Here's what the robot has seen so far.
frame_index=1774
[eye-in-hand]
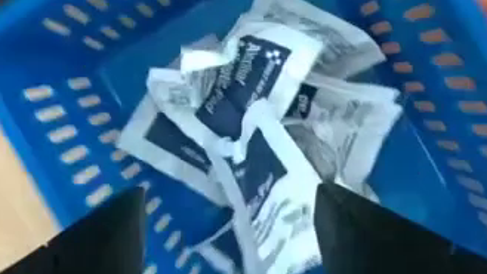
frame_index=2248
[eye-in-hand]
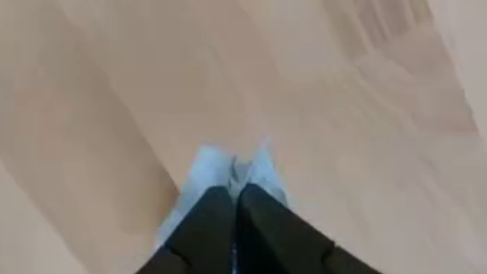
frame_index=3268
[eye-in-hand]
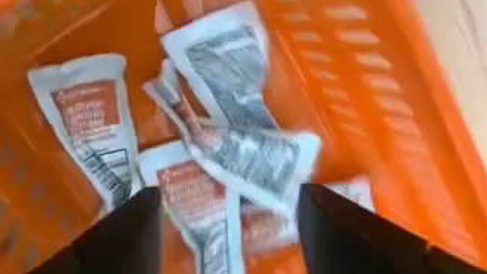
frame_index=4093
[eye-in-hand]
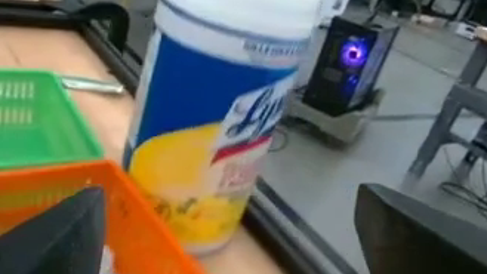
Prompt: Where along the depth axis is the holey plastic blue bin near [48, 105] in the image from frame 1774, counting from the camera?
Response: approx. 13.3cm

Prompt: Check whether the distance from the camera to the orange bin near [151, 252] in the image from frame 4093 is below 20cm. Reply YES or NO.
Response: NO

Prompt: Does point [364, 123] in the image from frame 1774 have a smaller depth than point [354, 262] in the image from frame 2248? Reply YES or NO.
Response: NO

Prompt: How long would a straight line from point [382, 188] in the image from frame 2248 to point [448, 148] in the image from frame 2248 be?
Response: approx. 2.3cm

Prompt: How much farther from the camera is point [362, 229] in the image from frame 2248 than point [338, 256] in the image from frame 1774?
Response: 7.0cm

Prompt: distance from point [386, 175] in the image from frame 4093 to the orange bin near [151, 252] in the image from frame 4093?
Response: approx. 220.2cm

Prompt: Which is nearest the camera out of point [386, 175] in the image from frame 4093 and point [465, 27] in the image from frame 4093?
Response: point [386, 175] in the image from frame 4093

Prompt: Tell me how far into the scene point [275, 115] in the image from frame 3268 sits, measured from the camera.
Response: approx. 16.2cm

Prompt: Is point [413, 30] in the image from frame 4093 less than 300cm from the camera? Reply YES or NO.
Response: NO

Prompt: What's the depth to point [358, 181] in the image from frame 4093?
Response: approx. 226.8cm

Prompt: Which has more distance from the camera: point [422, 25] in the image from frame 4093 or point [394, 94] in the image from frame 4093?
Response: point [422, 25] in the image from frame 4093

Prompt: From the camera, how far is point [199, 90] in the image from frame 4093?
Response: approx. 29.5cm

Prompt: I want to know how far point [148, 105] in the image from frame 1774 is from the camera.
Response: approx. 15.2cm

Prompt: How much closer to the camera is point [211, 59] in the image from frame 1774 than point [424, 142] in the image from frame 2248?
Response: 2.4cm

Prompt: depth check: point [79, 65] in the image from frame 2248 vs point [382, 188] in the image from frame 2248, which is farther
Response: point [382, 188] in the image from frame 2248

